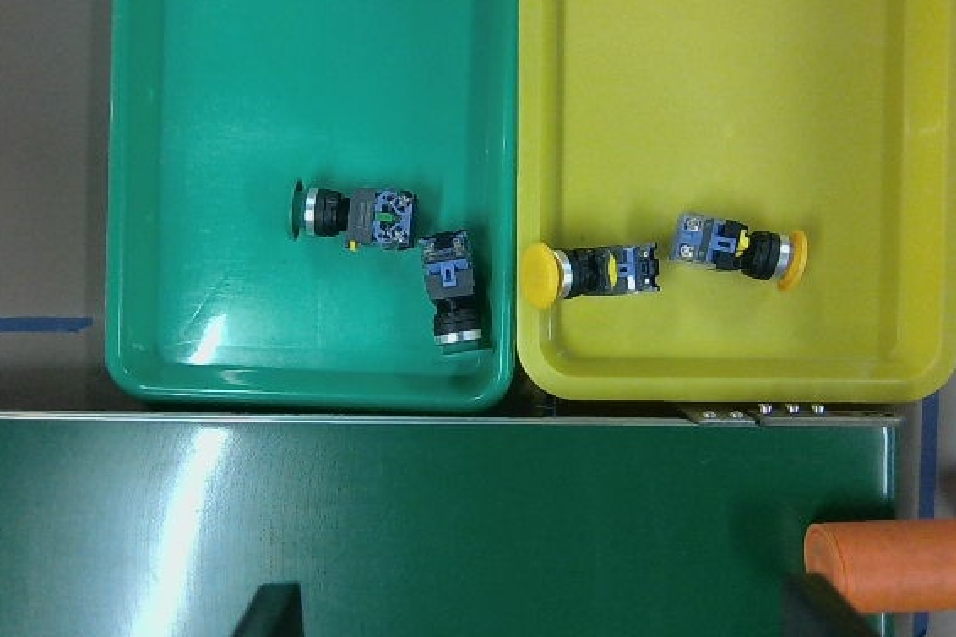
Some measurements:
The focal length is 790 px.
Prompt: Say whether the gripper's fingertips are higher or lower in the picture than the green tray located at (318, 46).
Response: lower

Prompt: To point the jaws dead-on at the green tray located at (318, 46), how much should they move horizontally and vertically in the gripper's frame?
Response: left: 4.5 inches; up: 7.4 inches

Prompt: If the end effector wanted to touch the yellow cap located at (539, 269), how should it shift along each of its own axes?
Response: right: 0.9 inches; up: 2.0 inches; forward: 11.5 inches

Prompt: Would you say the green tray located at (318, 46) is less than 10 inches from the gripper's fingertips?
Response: nope

